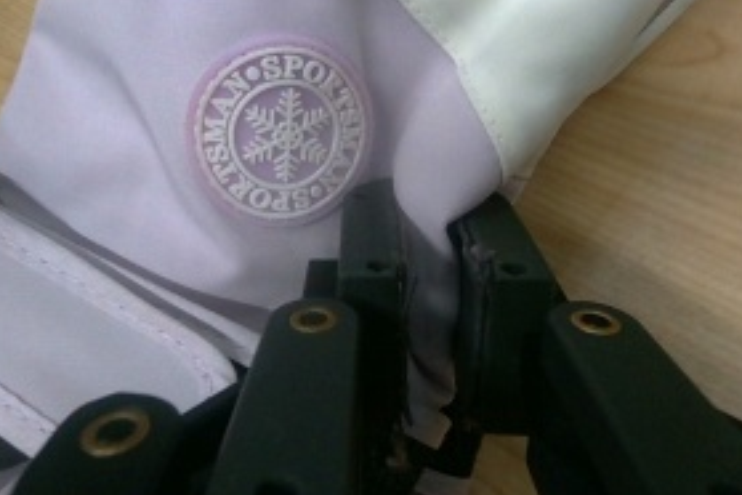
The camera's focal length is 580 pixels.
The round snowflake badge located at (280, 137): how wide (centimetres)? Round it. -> 3 centimetres.
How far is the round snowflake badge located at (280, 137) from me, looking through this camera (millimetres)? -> 93 millimetres.
